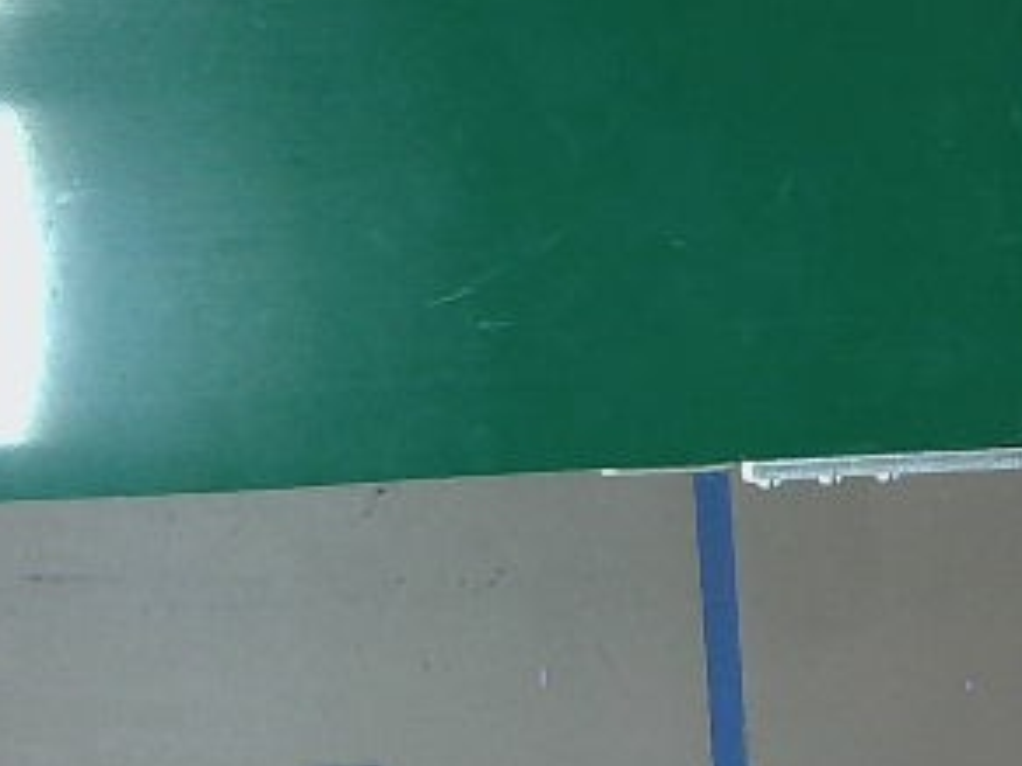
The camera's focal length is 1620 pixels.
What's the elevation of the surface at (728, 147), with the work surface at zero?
6.9 cm
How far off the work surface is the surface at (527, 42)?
6.7 cm
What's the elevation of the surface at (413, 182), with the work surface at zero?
6.7 cm
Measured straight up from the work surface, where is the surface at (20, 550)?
0.0 cm
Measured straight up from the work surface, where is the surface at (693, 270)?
7.0 cm
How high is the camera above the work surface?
43.6 cm
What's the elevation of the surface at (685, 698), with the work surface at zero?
0.0 cm
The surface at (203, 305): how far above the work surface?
6.7 cm
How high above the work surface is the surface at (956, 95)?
6.9 cm
